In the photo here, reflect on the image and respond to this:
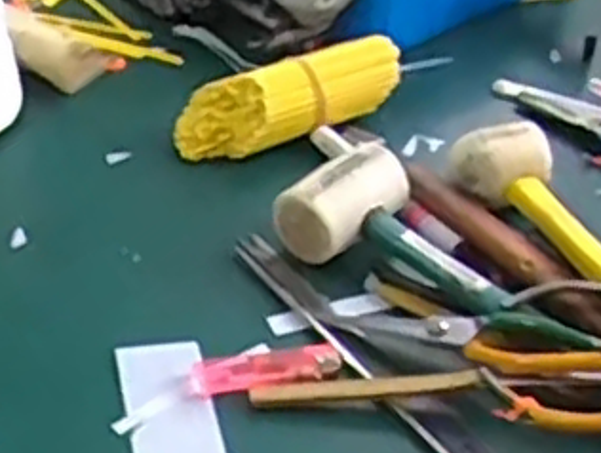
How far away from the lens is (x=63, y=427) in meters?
0.554

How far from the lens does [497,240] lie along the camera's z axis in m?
0.661

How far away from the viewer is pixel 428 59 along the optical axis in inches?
34.37

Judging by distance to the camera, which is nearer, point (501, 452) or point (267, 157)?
point (501, 452)

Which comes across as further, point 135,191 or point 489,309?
point 135,191

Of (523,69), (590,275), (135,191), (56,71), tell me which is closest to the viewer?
(590,275)

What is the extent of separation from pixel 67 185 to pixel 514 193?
0.928ft

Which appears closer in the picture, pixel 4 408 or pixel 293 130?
pixel 4 408

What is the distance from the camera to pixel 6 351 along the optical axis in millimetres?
592

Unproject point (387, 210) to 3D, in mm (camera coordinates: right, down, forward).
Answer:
(52, -10, 667)

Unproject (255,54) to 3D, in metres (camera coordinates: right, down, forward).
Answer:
(-0.035, -0.133, 0.862)

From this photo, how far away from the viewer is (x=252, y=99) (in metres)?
0.732

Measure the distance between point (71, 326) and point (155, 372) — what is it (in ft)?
0.199

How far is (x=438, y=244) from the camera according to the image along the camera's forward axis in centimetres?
66.6

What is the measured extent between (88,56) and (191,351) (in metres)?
0.302

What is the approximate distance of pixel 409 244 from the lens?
64.2cm

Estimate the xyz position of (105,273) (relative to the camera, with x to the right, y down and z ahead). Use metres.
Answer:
(-0.114, 0.027, 0.645)

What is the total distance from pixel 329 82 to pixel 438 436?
0.312 m

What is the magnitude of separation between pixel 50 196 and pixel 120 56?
0.595 ft

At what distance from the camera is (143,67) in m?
0.836

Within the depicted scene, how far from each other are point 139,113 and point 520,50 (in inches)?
12.99

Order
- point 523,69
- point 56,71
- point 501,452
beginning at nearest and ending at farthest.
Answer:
point 501,452 → point 56,71 → point 523,69

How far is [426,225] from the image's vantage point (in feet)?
2.229
